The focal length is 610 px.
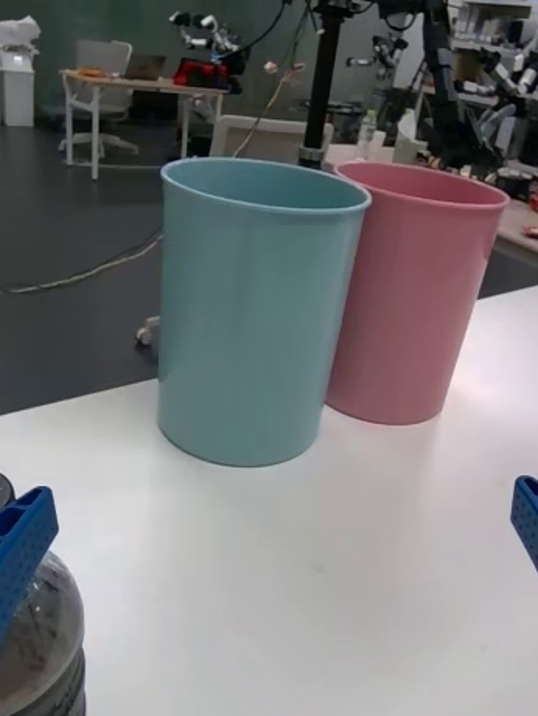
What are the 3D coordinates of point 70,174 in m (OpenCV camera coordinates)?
(-1.561, -1.450, 4.782)

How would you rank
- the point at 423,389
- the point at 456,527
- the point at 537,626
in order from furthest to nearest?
1. the point at 423,389
2. the point at 456,527
3. the point at 537,626

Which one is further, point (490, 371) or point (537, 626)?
point (490, 371)

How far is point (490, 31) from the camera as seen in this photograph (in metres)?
6.70

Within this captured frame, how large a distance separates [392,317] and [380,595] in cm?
23.6

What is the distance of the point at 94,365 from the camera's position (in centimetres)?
224.3

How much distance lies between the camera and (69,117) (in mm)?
4781

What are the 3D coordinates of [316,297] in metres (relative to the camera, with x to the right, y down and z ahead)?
(0.035, -0.045, 0.451)

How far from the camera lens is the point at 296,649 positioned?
36.2cm

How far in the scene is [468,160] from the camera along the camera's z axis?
1.03 meters

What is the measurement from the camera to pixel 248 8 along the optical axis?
686.0 cm

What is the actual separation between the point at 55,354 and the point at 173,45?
5.56m

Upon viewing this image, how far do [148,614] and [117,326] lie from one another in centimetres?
225.4

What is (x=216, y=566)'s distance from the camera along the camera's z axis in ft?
1.37

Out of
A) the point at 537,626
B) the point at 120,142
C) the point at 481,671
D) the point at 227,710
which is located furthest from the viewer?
the point at 120,142

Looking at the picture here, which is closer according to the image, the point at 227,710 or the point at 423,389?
the point at 227,710

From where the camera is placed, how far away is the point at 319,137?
102.6 centimetres

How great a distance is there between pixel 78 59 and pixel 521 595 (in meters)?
5.43

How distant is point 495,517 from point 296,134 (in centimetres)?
172.4

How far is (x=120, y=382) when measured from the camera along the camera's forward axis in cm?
216.7

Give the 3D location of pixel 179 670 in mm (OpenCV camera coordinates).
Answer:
(-49, 172, 345)

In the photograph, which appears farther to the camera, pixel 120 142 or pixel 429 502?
pixel 120 142

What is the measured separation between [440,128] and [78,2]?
6412mm
